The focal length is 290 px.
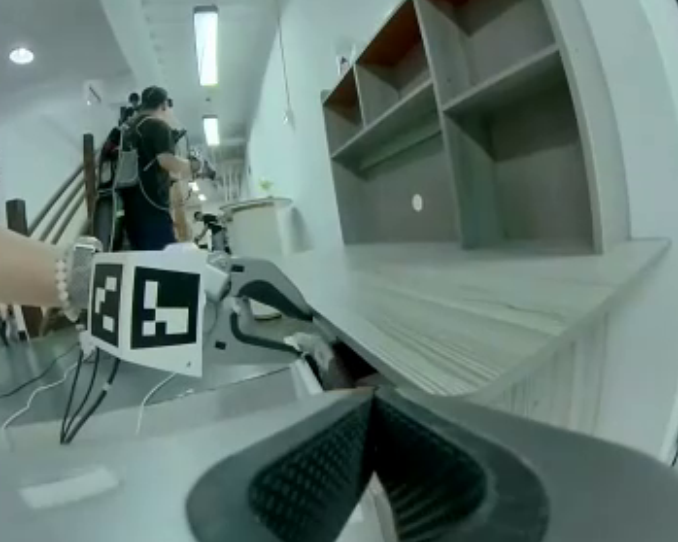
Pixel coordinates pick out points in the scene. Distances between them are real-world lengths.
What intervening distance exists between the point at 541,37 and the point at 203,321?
66.9 cm

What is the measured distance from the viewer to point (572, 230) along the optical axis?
41.9cm

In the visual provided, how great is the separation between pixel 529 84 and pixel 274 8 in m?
2.586

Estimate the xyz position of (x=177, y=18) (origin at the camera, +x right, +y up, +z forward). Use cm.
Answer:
(-156.7, 224.9, 200.0)

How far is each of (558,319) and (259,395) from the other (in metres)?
1.057

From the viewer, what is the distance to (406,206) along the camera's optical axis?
0.893m

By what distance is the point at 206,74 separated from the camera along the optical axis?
2504 millimetres

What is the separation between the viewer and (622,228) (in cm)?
30.8

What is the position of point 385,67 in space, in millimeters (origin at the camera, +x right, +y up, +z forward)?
(130, 623, 765)

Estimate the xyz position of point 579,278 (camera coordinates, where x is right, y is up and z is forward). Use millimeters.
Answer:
(242, -13, 240)

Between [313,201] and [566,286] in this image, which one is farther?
[313,201]

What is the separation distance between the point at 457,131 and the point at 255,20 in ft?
9.649

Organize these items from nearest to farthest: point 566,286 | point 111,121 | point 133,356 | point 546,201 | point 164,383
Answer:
point 133,356 → point 566,286 → point 546,201 → point 164,383 → point 111,121

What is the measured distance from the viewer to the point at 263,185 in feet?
8.866

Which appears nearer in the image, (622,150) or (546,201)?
(622,150)

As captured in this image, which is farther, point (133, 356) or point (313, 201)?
point (313, 201)

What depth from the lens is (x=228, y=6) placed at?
1.998m

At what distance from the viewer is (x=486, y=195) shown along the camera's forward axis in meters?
0.540

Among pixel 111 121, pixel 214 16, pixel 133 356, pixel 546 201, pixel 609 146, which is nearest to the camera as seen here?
pixel 133 356

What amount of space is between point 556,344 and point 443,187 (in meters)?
0.633

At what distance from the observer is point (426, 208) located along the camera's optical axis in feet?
2.642

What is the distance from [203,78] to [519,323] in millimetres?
3470

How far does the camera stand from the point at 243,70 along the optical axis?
303.9 cm
